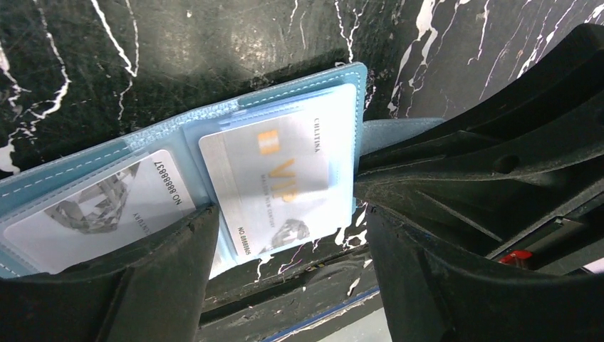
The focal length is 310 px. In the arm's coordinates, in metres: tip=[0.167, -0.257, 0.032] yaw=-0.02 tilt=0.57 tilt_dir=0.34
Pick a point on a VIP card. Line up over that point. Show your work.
VIP card: at (274, 178)
Where the gripper would land: (284, 201)
Offset right in the picture ≈ -0.004 m
Offset up in the picture ≈ 0.017 m
Picture right, in the arm's axes = (cos(yaw), sin(yaw)) = (cos(-0.02), sin(-0.02)) = (1.000, -0.020)
Picture up, in the arm's axes = (-sin(yaw), cos(yaw)) = (0.020, 1.000)
Move = offset right × picture right + offset up × picture up = -0.004 × (1.000, -0.020) + 0.017 × (0.020, 1.000) = (-0.004, 0.017) m
New position = tip + move = (0.167, -0.257) + (-0.004, 0.017) = (0.163, -0.240) m
Length of the move = √((-0.004)² + 0.017²) = 0.017 m
Lined up already (within 0.02 m)? 0.017 < 0.02, so yes
